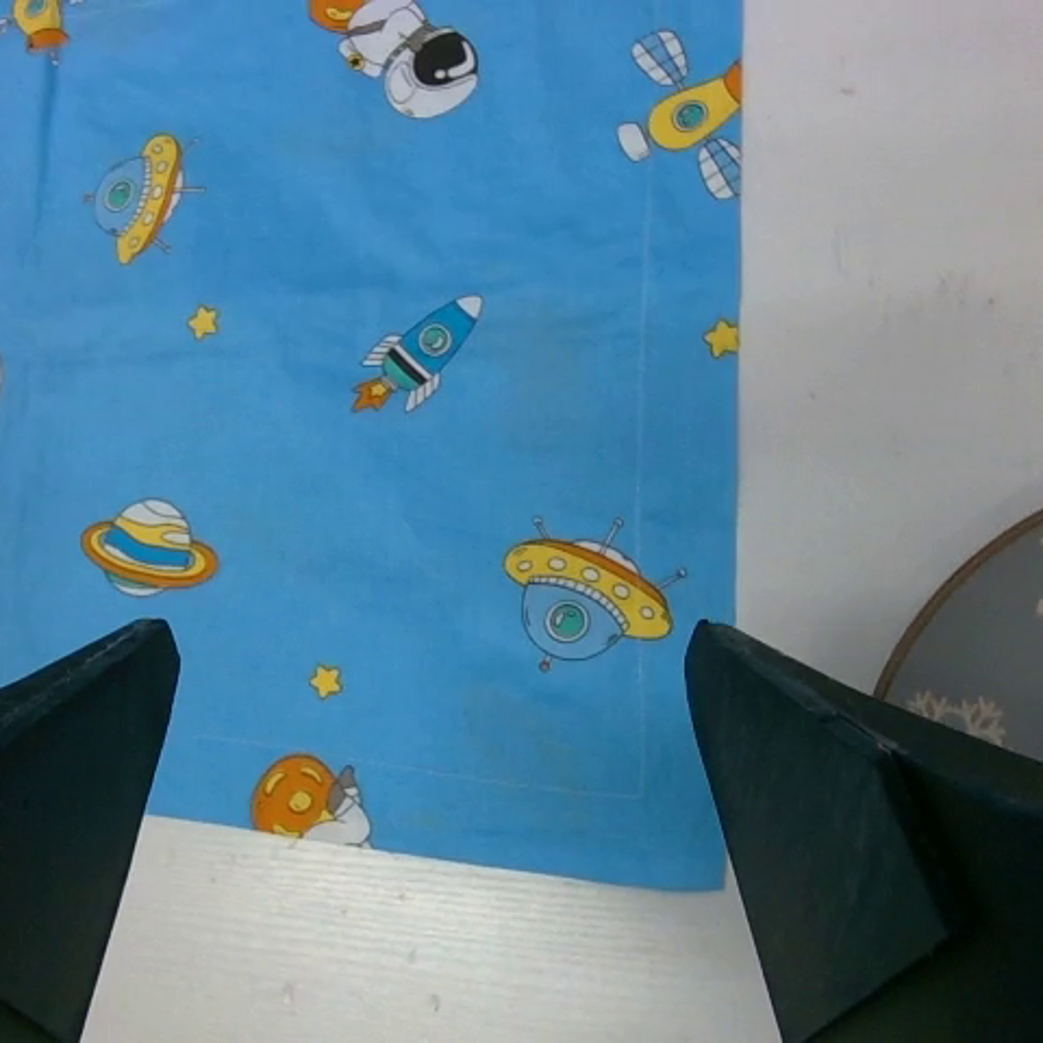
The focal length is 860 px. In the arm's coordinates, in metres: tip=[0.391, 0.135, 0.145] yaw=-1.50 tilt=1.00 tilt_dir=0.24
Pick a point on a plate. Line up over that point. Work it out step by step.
Plate: at (1041, 631)
Spot straight below the gripper: (540, 631)
Gap right in the picture ≈ 0.143 m
Gap up in the picture ≈ 0.000 m
Picture right, in the arm's axes = (cos(yaw), sin(yaw)) = (cos(-1.50), sin(-1.50)) = (0.071, -0.997)
Picture up, in the arm's axes = (-sin(yaw), cos(yaw)) = (0.997, 0.071)
Move = gap right × picture right + gap up × picture up = 0.143 × (0.071, -0.997) + 0.000 × (0.997, 0.071) = (0.010, -0.143) m
Target = tip + move = (0.391, 0.135) + (0.010, -0.143) = (0.401, -0.008) m
Length of the move = √(0.010² + (-0.143)²) = 0.143 m
Lined up already (within 0.02 m)? 0.143 ≥ 0.02, so no
